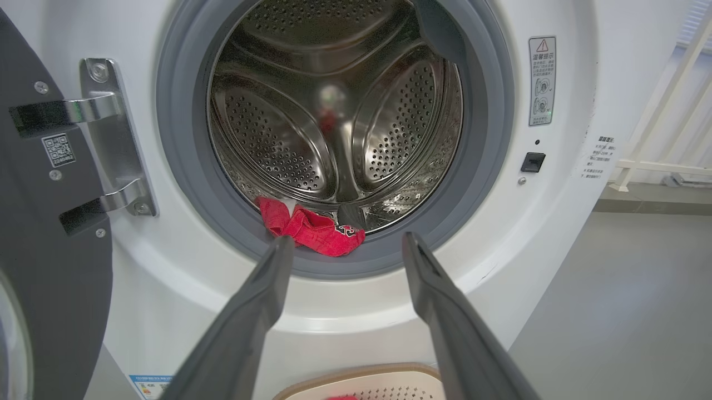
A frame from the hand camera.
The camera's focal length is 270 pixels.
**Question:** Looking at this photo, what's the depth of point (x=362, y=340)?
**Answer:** 0.355 m

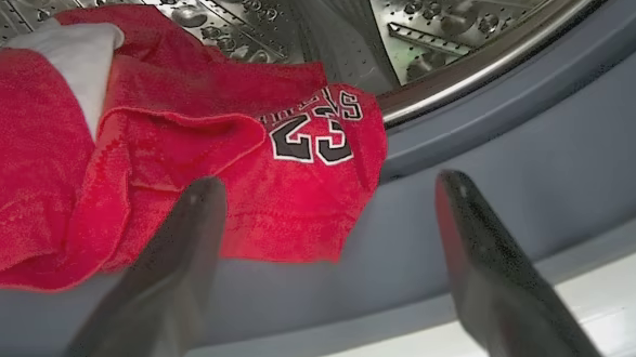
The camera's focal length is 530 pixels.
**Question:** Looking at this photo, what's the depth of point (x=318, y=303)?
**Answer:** 0.178 m

